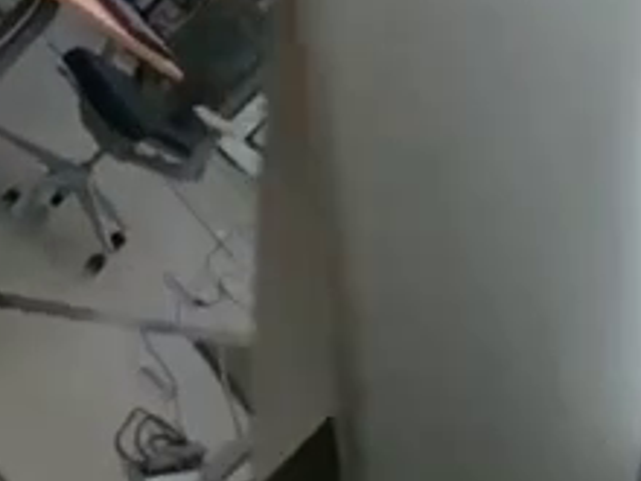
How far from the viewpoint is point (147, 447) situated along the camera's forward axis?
2776mm

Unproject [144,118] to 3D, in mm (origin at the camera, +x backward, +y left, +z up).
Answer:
(-3467, 634, 442)

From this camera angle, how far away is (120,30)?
2.923 meters

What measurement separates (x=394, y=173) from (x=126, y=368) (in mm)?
3116

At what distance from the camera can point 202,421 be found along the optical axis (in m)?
3.226

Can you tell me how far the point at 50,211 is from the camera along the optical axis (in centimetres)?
362.6

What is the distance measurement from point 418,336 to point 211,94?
11.708 feet

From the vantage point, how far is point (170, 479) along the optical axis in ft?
9.008

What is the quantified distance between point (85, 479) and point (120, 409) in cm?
43.2

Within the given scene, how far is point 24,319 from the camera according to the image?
2.806 meters

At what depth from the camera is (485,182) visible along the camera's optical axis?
0.197ft

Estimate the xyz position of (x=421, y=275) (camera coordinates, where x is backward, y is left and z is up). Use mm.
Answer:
(-61, -7, -2)

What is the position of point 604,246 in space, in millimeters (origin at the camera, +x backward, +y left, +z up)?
(-63, -19, 0)

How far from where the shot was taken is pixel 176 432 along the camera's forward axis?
9.815 ft

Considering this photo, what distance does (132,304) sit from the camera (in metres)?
3.532
